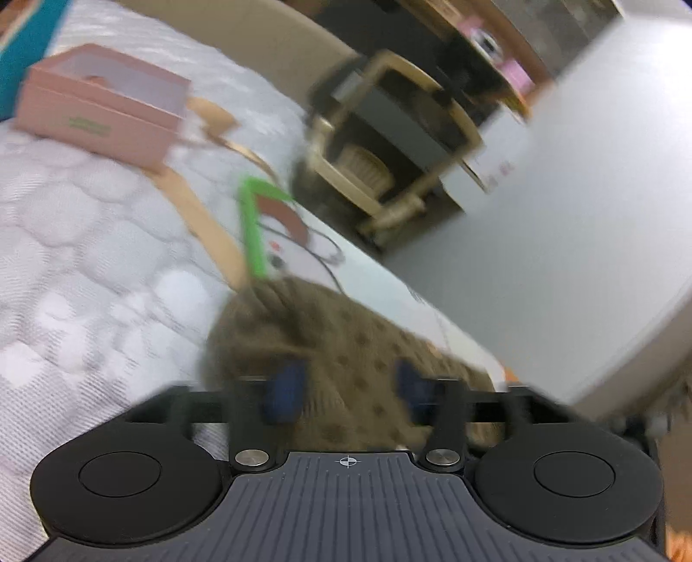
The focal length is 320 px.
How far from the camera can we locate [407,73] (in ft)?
2.645

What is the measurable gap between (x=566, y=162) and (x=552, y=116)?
41.5 cm

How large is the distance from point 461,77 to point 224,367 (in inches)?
38.37

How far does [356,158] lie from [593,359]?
987 mm

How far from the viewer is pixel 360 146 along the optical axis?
1.018 m

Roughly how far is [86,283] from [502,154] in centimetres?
180.8

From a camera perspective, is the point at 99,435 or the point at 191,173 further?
the point at 191,173

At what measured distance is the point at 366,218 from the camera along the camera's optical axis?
112.8 cm

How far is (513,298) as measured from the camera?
1103 millimetres

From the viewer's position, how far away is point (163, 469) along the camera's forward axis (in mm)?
53

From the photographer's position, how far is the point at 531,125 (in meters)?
1.419

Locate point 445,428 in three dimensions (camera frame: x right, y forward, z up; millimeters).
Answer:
(24, 73, -35)

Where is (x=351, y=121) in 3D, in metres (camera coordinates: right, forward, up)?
(0.007, 0.975, 0.553)

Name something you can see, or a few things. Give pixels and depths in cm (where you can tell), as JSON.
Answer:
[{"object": "quilted white bedcover", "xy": [87, 260], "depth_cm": 16.7}, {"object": "olive-brown ribbed garment", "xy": [346, 346]}, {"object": "tan strap", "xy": [208, 225], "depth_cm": 27.9}, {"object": "pink box", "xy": [100, 117], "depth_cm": 20.1}]

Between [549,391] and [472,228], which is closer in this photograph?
[549,391]

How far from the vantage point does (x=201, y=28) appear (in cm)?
88.8

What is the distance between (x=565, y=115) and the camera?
1212 mm

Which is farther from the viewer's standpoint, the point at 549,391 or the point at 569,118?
the point at 569,118
